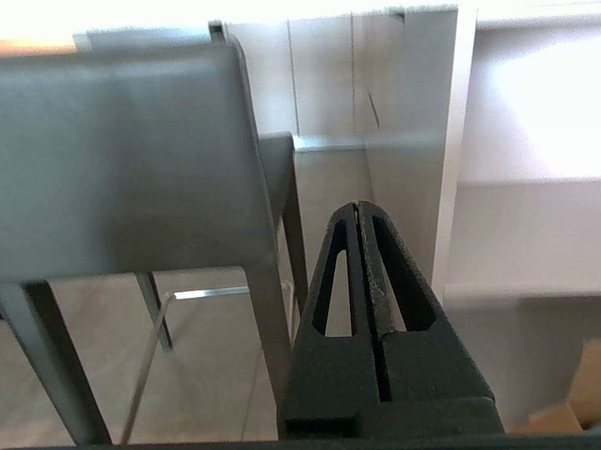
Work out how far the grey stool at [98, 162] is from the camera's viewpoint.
0.45 m
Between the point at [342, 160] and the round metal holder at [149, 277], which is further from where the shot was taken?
I can't tell, because I don't see any round metal holder.
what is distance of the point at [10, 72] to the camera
0.41 m
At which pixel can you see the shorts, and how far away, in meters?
The camera can't see the shorts from here.
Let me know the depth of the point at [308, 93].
2.20 m
